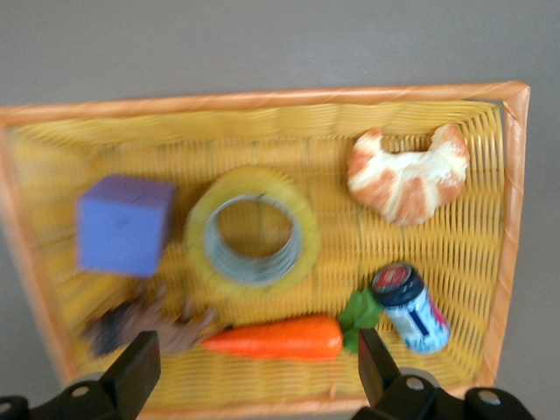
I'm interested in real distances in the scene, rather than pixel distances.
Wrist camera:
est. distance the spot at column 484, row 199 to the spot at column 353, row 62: 16 centimetres.
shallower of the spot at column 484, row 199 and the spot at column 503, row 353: The spot at column 484, row 199.
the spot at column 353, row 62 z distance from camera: 29 centimetres.
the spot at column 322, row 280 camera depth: 35 centimetres.
